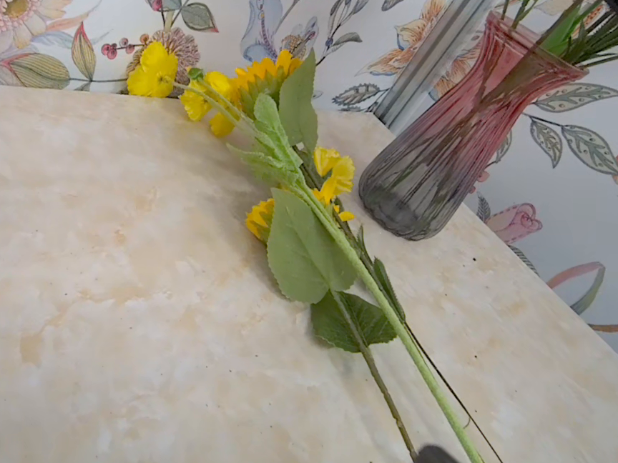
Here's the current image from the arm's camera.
Range to the spot at pixel (405, 384), in cm? A rough figure will do.
approx. 43 cm
How far apart, point to point, are the spot at pixel (323, 249) and the spot at pixel (272, 120), in cm? A rough figure will do.
approx. 11 cm
Quick check: how far is the spot at pixel (235, 246) from the spot at pixel (571, 26), in cm? A rough figure will do.
approx. 34 cm
Could you estimate how far the spot at pixel (0, 386) is from the camera, in cm? A rough figure will do.
approx. 23 cm
The spot at pixel (405, 384) from the spot at pixel (262, 253), distance, in cm? A rough figure will do.
approx. 15 cm
Is the spot at pixel (571, 26) at a shallower depth than the spot at pixel (323, 249)? True or false?
false
